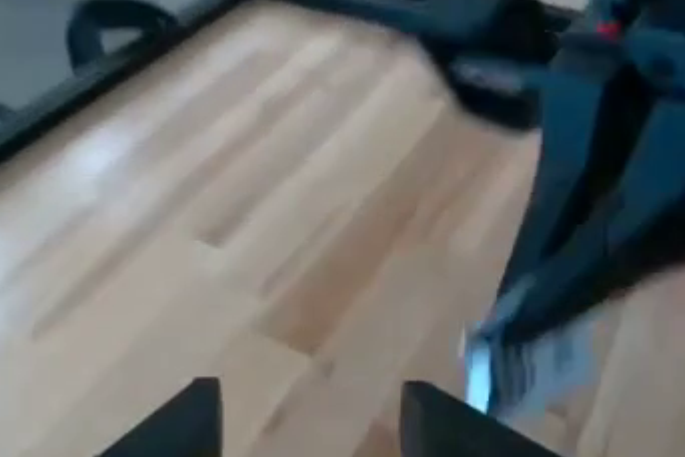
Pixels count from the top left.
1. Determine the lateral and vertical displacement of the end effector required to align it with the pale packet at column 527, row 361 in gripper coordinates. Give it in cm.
right 6.8 cm and down 2.6 cm
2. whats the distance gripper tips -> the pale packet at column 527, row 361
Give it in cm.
10.7 cm
